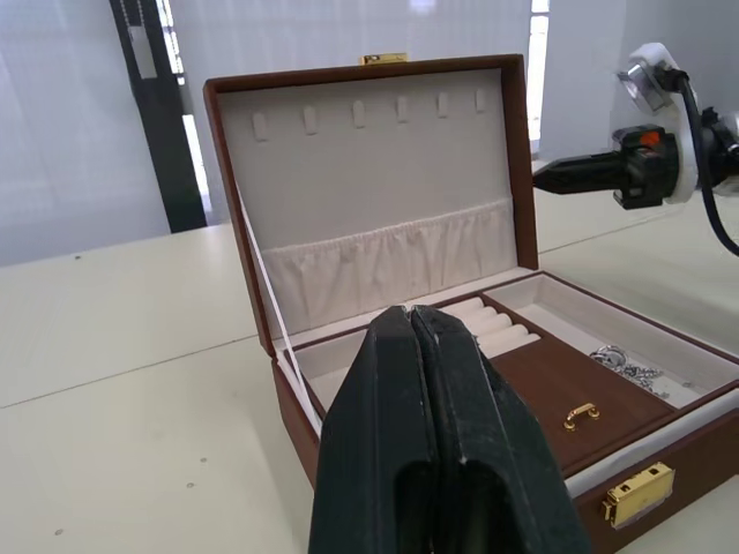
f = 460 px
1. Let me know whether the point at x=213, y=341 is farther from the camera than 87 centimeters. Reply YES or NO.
NO
